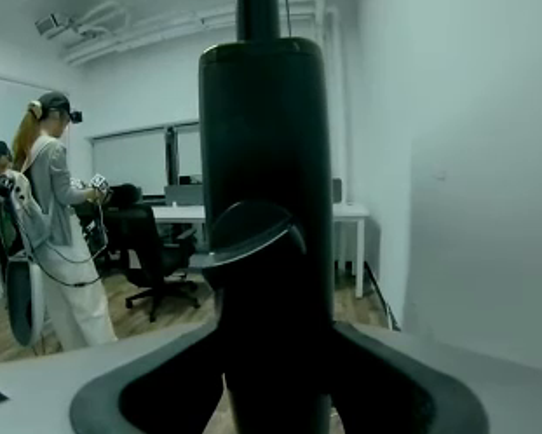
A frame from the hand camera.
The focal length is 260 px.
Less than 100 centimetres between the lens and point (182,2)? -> no
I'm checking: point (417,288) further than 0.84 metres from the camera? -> yes
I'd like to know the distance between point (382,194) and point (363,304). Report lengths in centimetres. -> They're about 100.1 centimetres apart.
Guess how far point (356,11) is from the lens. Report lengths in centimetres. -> Looks like 262.4 centimetres.
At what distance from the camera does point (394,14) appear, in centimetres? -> Approximately 142.6 centimetres.
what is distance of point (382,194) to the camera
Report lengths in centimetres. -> About 227.9 centimetres.
